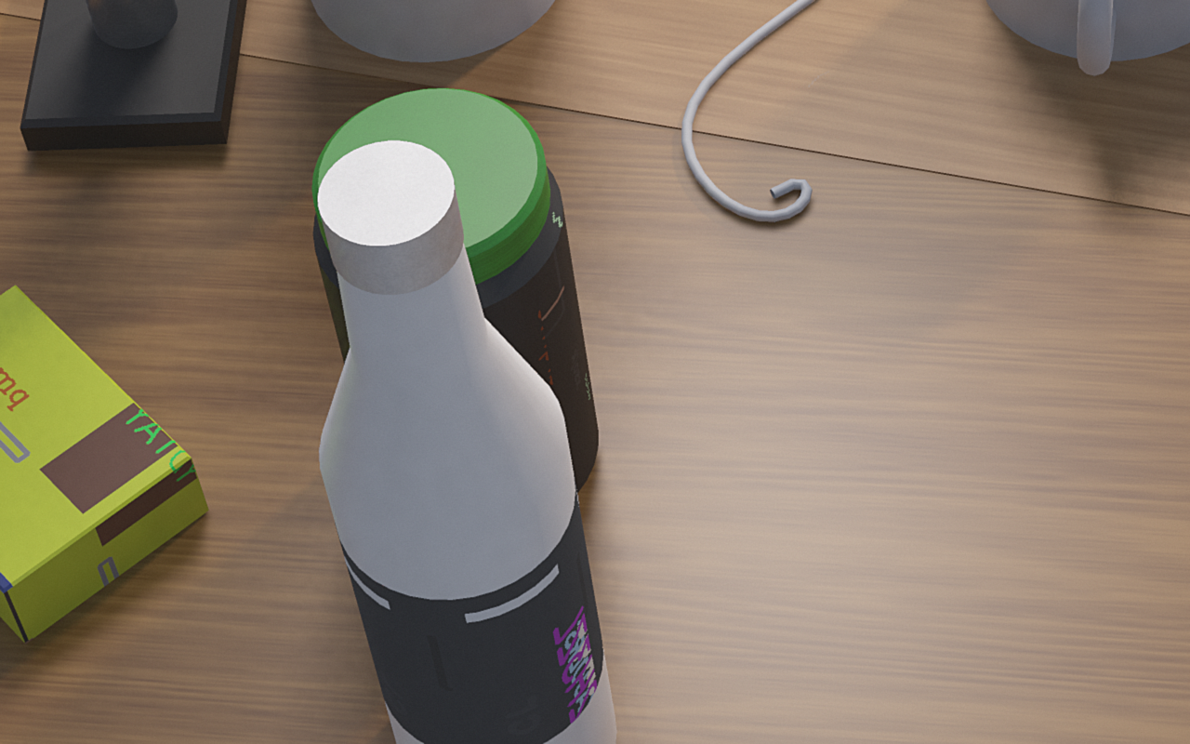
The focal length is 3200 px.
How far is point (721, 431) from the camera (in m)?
0.938
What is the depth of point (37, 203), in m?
1.018
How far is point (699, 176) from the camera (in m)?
0.993
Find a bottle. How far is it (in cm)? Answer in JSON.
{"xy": [452, 480], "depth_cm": 74.5}
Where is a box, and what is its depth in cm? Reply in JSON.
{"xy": [75, 474], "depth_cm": 91.6}
